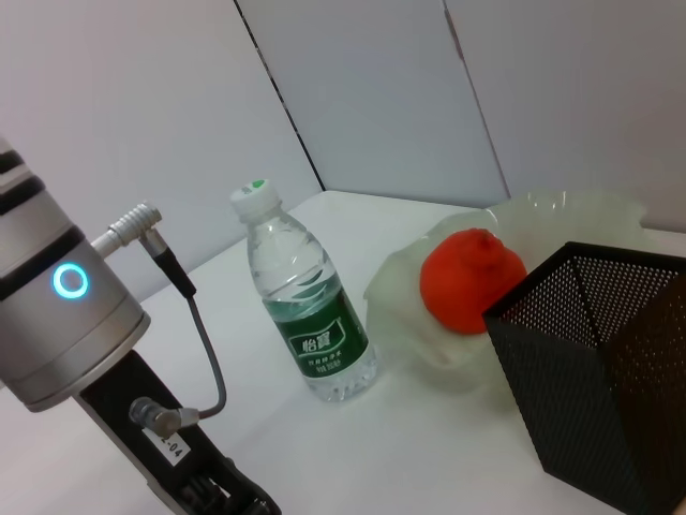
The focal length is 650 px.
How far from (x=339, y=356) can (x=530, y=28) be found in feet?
1.02

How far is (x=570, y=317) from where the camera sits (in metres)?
0.36

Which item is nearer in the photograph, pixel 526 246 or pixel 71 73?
pixel 526 246

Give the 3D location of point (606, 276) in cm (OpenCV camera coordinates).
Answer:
(13.4, 0.9, 34.2)

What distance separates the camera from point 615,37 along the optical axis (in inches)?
18.89

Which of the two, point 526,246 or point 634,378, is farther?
point 526,246

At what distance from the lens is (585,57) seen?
51.0 centimetres

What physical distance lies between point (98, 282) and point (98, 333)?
0.03 metres

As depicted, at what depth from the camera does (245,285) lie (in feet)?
2.64

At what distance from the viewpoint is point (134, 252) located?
0.91 meters

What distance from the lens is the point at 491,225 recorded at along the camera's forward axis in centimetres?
56.9

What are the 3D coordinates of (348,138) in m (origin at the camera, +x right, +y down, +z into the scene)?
(-0.002, -0.163, 0.879)

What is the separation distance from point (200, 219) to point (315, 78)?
263 millimetres

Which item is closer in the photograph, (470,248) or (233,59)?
(470,248)

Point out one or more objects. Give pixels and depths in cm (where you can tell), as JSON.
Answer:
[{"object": "black mesh pen holder", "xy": [600, 376]}, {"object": "clear fruit plate", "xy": [557, 215]}, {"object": "orange", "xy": [472, 281], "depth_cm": 48.8}]

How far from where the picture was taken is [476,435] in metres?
0.41

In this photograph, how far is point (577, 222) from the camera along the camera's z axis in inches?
20.67

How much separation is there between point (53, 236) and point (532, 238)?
38.6 centimetres
